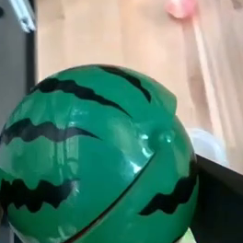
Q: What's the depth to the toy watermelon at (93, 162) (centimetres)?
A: Estimated at 6.6 cm.
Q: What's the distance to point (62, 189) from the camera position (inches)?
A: Maybe 2.6 in.
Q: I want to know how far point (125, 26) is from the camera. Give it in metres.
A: It's roughly 0.401 m from the lens.
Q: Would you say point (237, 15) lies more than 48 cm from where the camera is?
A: No.
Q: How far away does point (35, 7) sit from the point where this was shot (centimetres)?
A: 46.8 cm, roughly.
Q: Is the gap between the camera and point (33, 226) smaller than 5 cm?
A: No.
